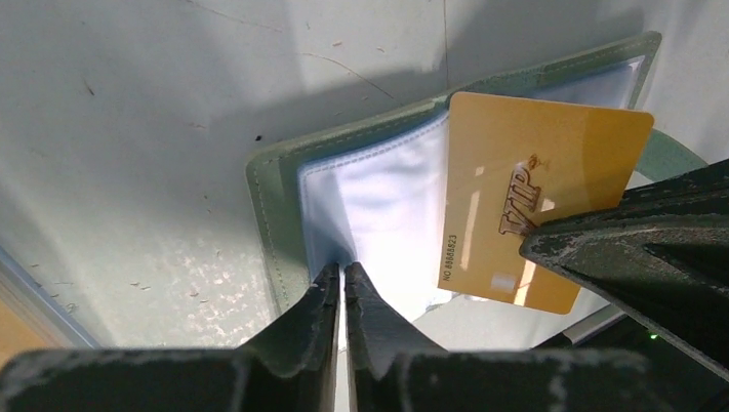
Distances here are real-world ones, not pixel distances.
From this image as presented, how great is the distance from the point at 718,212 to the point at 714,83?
0.422ft

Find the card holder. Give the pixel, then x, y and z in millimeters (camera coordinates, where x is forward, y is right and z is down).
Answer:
(368, 191), at (138, 1, -5)

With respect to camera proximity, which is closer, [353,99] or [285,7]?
[285,7]

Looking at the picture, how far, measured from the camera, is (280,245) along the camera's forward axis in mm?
139

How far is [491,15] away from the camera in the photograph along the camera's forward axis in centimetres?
13.2

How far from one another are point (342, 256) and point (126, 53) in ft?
0.28

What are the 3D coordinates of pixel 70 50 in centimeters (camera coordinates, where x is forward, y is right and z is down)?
(8.7, -6.0, -3.2)

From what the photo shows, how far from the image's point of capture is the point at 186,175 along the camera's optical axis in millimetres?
113

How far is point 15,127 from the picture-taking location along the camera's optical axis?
0.09 metres

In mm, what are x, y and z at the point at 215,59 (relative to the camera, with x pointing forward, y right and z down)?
(101, -35, -34)

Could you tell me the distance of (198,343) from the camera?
14.7 cm

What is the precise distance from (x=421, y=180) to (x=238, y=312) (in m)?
0.08

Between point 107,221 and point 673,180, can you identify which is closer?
point 107,221

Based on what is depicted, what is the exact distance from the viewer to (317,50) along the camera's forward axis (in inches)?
4.41

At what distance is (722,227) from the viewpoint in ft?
0.39

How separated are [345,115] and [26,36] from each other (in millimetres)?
75

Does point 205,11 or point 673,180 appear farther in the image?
point 673,180

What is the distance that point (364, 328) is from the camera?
88 mm
